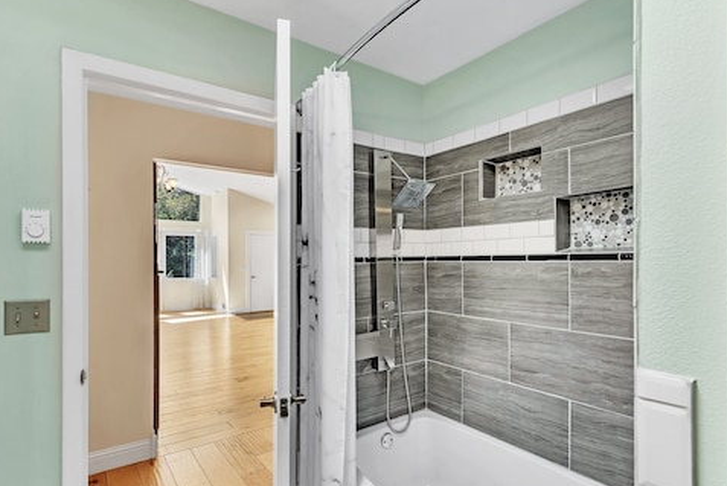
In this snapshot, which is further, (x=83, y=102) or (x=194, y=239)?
(x=194, y=239)

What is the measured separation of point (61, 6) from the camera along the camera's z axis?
1383 mm

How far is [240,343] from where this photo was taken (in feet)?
17.9

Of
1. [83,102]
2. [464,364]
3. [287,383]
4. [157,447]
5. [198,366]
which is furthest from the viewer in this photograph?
[198,366]

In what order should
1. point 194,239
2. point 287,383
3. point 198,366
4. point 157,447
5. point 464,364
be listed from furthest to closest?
point 194,239
point 198,366
point 157,447
point 464,364
point 287,383

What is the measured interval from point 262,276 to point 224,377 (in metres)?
4.45

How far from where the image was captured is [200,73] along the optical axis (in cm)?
163

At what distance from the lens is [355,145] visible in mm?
2081

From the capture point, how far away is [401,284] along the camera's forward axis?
223 centimetres

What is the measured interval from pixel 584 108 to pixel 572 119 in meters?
0.06

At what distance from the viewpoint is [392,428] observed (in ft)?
6.85

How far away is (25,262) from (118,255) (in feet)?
4.28

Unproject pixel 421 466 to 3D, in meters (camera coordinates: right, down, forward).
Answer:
(0.32, 1.21, 2.10)

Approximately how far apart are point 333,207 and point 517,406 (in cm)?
129

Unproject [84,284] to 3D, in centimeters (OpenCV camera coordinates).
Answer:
(-99, 15, 141)

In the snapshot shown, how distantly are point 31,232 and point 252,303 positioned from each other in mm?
7167

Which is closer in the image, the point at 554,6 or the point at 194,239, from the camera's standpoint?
the point at 554,6

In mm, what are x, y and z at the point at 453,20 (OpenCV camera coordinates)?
(407, -999, 1747)

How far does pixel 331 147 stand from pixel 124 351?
79.4 inches

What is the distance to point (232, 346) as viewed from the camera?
5.27 meters

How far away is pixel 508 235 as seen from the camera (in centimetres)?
189

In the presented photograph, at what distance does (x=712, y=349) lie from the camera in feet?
1.61

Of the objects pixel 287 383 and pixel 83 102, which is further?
pixel 83 102
